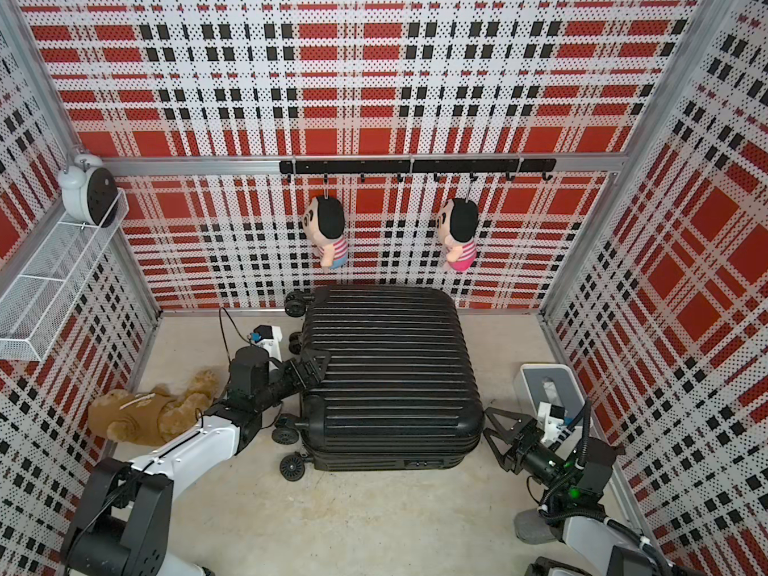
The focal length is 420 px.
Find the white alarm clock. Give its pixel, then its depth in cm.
(90, 193), 78.9 cm
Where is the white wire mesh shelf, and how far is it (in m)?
(28, 320), 0.704 m
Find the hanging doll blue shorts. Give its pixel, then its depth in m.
(324, 217), 0.938 m
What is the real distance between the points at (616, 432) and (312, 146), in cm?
96.7
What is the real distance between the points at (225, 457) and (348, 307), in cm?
44.8
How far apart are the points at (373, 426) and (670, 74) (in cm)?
86.8
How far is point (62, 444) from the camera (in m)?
0.867
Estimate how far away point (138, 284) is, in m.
1.160
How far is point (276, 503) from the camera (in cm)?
88.3
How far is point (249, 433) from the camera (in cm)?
67.2
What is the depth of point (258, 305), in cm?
128.7
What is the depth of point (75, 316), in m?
0.917
